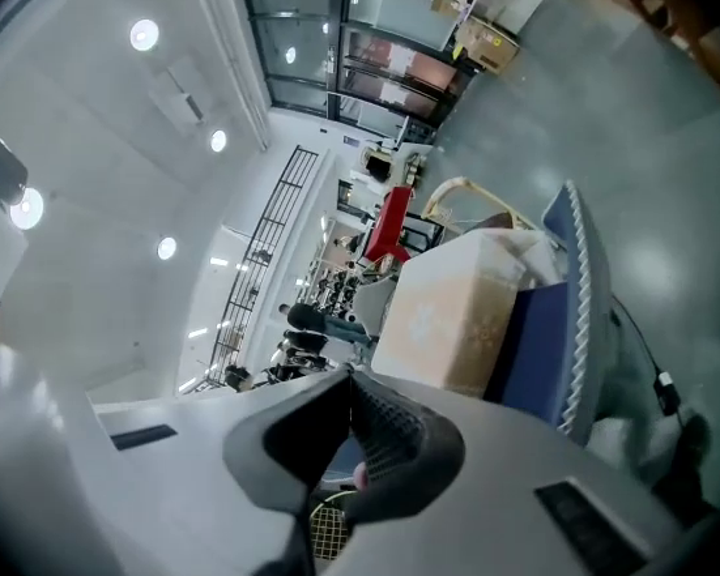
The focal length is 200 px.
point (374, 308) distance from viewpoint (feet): 5.4
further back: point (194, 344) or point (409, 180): point (194, 344)
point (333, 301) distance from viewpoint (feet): 18.2
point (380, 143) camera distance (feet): 13.9
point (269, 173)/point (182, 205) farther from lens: point (269, 173)
